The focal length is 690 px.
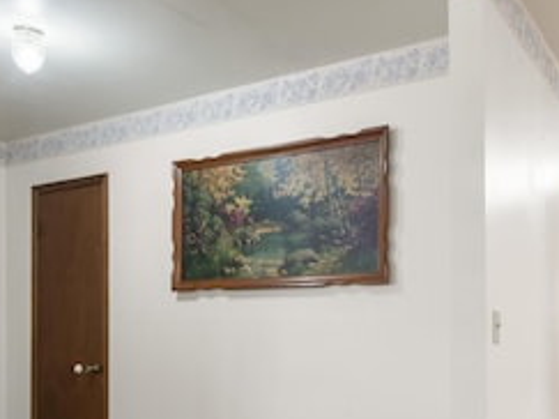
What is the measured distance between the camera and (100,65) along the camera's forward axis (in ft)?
11.5

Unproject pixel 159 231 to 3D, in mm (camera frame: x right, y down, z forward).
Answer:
(-657, 145, 4022)

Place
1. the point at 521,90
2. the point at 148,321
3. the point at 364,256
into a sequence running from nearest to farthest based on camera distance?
the point at 521,90 → the point at 364,256 → the point at 148,321

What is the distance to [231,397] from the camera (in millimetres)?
3580

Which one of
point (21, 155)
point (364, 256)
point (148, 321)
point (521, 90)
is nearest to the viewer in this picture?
point (521, 90)

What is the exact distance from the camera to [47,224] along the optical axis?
15.3 feet

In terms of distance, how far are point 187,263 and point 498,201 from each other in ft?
6.50

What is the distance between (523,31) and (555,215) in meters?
0.90

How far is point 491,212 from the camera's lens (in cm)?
224

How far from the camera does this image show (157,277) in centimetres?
400

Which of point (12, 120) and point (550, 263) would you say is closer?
point (550, 263)

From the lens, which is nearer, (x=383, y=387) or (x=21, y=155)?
(x=383, y=387)

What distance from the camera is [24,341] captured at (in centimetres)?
467

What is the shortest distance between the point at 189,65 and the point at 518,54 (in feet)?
5.15

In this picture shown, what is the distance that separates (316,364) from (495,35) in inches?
67.9

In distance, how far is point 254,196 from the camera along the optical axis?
360 centimetres

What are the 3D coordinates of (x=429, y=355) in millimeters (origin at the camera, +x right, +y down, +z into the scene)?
(674, 654, 2956)

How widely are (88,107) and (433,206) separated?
2.15 meters

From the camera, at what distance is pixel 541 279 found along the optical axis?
2.86 metres

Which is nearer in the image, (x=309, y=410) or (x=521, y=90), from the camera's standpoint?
(x=521, y=90)

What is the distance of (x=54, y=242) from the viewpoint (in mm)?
4596

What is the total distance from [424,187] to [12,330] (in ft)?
10.1

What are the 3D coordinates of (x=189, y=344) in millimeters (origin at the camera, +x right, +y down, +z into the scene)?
(-481, 752, 3793)
